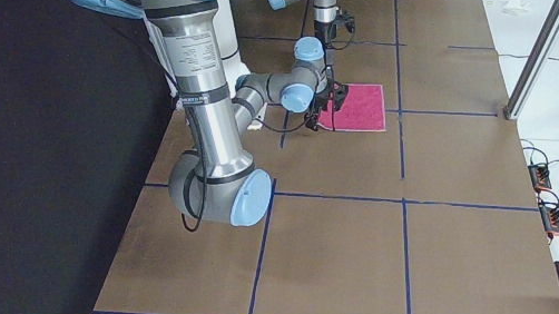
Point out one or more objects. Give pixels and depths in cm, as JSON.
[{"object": "crumpled white tissue", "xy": [516, 9], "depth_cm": 203.8}]
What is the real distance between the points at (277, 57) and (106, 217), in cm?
88.2
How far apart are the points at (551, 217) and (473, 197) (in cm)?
26.4
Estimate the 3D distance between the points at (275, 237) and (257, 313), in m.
0.224
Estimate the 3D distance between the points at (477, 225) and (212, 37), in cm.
87.3
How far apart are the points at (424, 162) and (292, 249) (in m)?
0.527
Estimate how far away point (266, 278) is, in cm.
109.5
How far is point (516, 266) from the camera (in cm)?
111.6
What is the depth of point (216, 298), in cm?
106.1
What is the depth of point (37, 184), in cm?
91.9
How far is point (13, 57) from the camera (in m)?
0.807
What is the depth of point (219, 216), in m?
0.828
